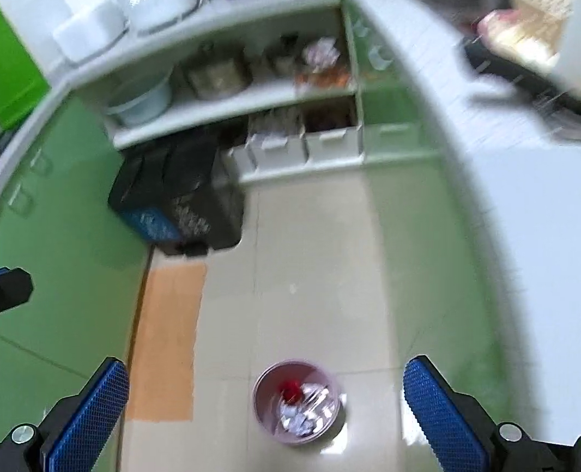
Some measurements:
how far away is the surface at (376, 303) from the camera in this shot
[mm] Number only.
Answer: 1030
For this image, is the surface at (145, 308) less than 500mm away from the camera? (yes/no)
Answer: No
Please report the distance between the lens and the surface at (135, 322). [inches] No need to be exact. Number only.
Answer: 46
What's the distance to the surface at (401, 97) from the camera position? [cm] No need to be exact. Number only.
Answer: 42
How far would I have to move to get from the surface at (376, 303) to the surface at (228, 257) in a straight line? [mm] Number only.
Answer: 577
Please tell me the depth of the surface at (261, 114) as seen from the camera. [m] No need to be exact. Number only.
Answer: 1.37
